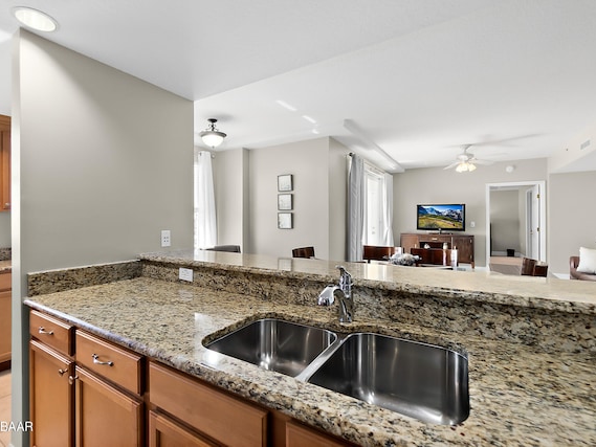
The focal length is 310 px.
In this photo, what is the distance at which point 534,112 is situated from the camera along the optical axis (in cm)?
366

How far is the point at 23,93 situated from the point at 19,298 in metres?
1.04

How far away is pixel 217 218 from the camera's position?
5.15 metres

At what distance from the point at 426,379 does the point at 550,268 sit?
716 cm

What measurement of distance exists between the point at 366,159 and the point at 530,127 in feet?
8.22

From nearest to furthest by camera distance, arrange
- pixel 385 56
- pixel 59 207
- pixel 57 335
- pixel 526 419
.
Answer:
pixel 526 419 < pixel 57 335 < pixel 59 207 < pixel 385 56

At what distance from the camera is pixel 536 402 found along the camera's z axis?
2.38 ft

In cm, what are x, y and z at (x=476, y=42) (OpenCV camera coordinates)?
(120, -123, 214)

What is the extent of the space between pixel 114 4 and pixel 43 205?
1.06 meters

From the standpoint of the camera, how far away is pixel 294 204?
15.4 ft

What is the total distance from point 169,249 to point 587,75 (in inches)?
147

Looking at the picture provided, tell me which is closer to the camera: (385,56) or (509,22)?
(509,22)

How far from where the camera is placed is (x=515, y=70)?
2586 mm

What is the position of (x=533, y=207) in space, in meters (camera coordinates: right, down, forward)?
(5.48, -0.37, 7.43)

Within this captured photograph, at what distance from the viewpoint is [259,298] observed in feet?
5.13

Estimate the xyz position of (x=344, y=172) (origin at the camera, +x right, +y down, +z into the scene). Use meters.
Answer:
(0.73, -0.83, 4.99)

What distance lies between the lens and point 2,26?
1465 mm

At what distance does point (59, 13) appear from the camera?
4.53ft

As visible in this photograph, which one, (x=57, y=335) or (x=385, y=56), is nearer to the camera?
(x=57, y=335)

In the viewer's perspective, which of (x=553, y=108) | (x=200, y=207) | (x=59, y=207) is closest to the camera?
(x=59, y=207)

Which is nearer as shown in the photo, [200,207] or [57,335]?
[57,335]

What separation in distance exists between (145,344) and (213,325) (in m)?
0.26

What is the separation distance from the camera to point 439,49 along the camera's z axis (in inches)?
87.5
